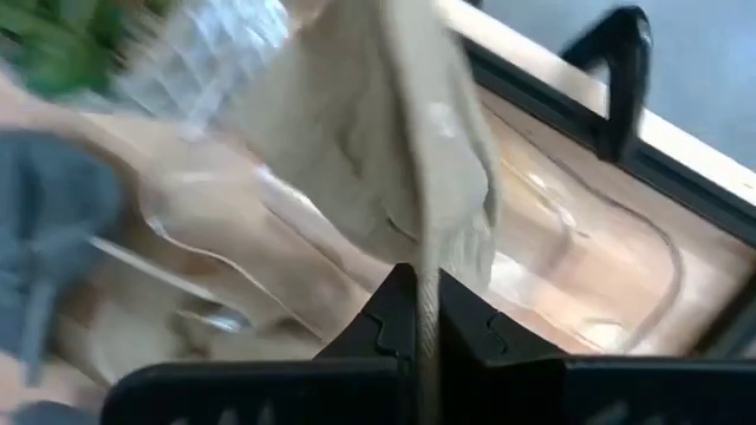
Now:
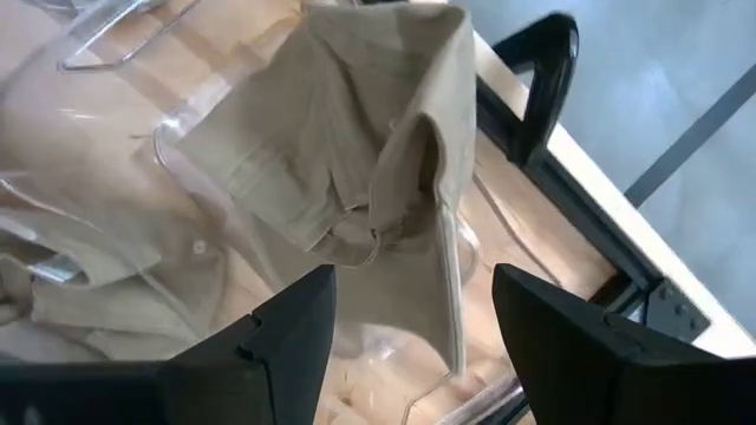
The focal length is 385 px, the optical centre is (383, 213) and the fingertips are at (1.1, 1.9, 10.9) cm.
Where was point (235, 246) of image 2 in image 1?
[360, 281]
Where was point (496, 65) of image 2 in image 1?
[566, 71]
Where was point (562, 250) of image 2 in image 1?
[685, 240]
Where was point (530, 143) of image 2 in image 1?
[620, 137]
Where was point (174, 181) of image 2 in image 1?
[296, 232]
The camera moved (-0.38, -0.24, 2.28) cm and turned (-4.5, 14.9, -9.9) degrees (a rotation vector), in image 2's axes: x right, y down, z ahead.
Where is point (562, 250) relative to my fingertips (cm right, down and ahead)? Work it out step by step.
Same point in image 1: (685, 240)
Lens distortion: small, but the point shifts too little to triangulate reliably
Estimated depth ≈ 29.5 cm
Right of the camera = (x - centre x) * depth / focal length = (562 - 383) * 29.5 / 385 = 13.7 cm
Down from the camera = (y - centre y) * depth / focal length = (250 - 213) * 29.5 / 385 = 2.8 cm
From the fingertips = (right, down, depth) - fingertips = (13.7, 2.8, 29.5) - (1.1, 1.9, 10.9) = (12.6, 0.9, 18.6) cm
Between the fingers? no
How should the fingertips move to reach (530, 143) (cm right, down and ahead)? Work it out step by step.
Same point in image 1: (620, 137)
Lens distortion: small
Without the rotation = (620, 137) rotated by (4.5, -14.9, 9.9) degrees = (512, 146)
Shift in x = 512 - 530 = -18 px
Pixels from centre = 512 - 383 = 129 px
Depth = (focal length * move right - pixels from centre * move ahead) / shift = (385 * (-0.38) - 129 * 2.28) / (-18) = (-146.3 - 294.12) / (-18) = -440.42 / (-18) = 24.5 cm
Right of the camera = (x - centre x) * depth / focal length = (530 - 383) * 24.5 / 385 = 9.4 cm
Down from the camera = (y - centre y) * depth / focal length = (143 - 213) * 24.5 / 385 = -4.5 cm
From the fingertips = (right, down, depth) - fingertips = (9.4, -4.5, 24.5) - (1.1, 1.9, 10.9) = (8.3, -6.4, 13.6) cm
Between the fingers? no
